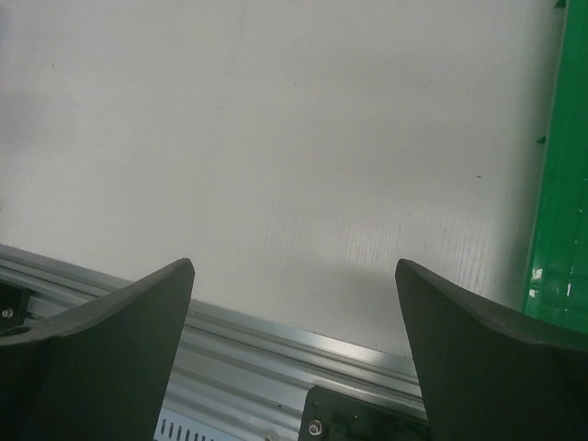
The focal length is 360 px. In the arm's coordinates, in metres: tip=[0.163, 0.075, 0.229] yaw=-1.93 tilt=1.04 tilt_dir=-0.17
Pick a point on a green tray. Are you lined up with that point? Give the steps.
Green tray: pixel (556, 288)
Where the gripper would land if it went straight down: (365, 262)
Error right in the image ≈ 0.163 m
Error up in the image ≈ -0.023 m
Image right, in the arm's axes = (cos(yaw), sin(yaw)) = (cos(-1.93), sin(-1.93)) = (-0.352, -0.936)
Image up, in the arm's axes = (-sin(yaw), cos(yaw)) = (0.936, -0.352)
Move = error right × image right + error up × image up = 0.163 × (-0.352, -0.936) + (-0.023) × (0.936, -0.352) = (-0.079, -0.144) m
Goal = tip + move = (0.163, 0.075) + (-0.079, -0.144) = (0.084, -0.069) m
Length of the move = √((-0.079)² + (-0.144)²) = 0.164 m
Lined up (within 0.02 m)? 0.164 ≥ 0.02, so no
